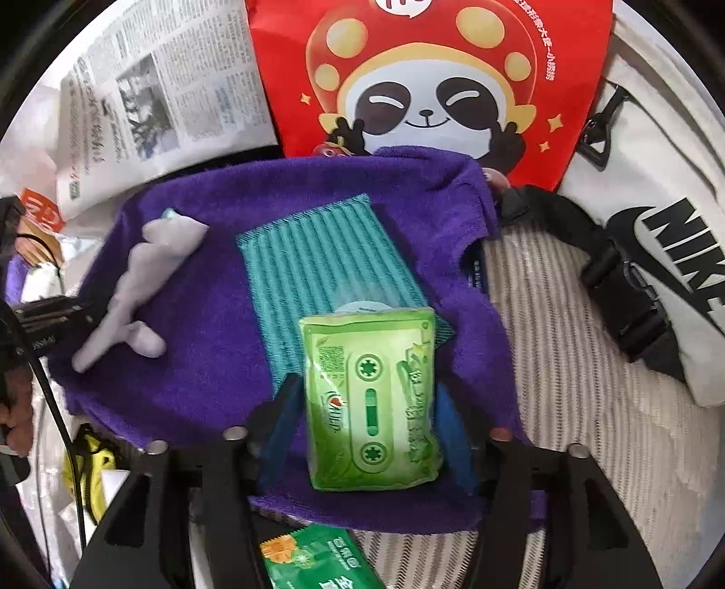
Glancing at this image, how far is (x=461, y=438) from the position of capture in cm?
7.6

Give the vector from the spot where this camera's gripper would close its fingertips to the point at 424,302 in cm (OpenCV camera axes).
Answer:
(2.5, -3.9, 0.0)

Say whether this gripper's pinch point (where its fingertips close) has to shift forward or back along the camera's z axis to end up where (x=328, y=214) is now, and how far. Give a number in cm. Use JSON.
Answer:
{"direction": "forward", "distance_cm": 4.2}

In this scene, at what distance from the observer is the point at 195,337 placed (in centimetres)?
15.6

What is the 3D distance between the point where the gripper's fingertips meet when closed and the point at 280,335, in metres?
0.051

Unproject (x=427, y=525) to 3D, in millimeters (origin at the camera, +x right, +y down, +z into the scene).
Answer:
(23, 83, 81)

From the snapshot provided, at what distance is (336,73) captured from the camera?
0.427 feet

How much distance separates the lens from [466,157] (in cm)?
15.6

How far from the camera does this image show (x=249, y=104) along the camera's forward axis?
0.505ft

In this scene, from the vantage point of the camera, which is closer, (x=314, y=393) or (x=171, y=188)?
(x=314, y=393)

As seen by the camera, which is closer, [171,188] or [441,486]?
[441,486]

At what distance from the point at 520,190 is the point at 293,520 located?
257 millimetres

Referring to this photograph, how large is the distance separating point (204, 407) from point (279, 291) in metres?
0.082

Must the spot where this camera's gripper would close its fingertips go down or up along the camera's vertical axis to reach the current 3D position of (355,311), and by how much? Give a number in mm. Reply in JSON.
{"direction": "up", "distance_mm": 35}

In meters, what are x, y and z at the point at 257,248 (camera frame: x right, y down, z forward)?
(-0.069, -0.037, 0.161)

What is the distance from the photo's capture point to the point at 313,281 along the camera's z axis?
145 mm

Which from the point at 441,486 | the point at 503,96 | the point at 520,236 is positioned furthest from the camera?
the point at 520,236

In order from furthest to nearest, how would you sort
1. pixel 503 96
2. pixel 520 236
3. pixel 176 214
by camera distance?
pixel 176 214 → pixel 520 236 → pixel 503 96

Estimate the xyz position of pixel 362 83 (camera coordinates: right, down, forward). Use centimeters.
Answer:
(-0.4, -14.2, 13.5)

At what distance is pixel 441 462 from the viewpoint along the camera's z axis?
97mm

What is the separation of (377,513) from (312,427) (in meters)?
0.043

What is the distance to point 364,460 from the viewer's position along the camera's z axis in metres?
0.093

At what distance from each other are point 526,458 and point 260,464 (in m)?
0.075

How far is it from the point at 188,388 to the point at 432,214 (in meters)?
0.189

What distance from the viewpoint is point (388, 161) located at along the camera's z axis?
0.561 feet

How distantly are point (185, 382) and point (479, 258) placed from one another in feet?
0.608

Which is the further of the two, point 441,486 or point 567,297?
point 567,297
